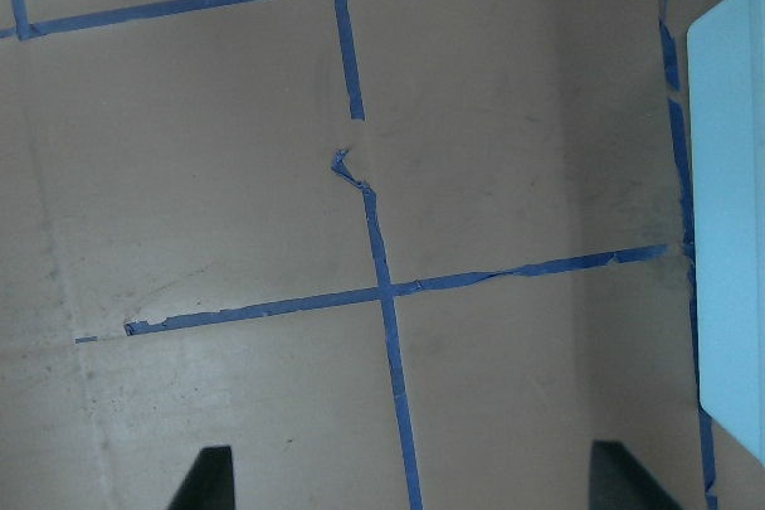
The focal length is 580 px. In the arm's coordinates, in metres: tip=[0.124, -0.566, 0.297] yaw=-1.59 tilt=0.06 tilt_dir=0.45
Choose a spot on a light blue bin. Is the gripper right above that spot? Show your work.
Light blue bin: pixel (727, 38)
Going straight down, the gripper lands at: (392, 303)
Offset right in the image ≈ 0.227 m
Offset up in the image ≈ 0.183 m
Image right, in the arm's axes = (cos(yaw), sin(yaw)) = (cos(-1.59), sin(-1.59)) = (-0.019, -1.000)
Image up, in the arm's axes = (-sin(yaw), cos(yaw)) = (1.000, -0.019)
Move = offset right * image right + offset up * image up = 0.227 * (-0.019, -1.000) + 0.183 * (1.000, -0.019) = (0.179, -0.230) m
Target = tip + move = (0.124, -0.566) + (0.179, -0.230) = (0.303, -0.796) m
Length of the move = sqrt(0.179^2 + (-0.230)^2) = 0.291 m
Lined up (within 0.02 m)? 0.291 >= 0.02, so no
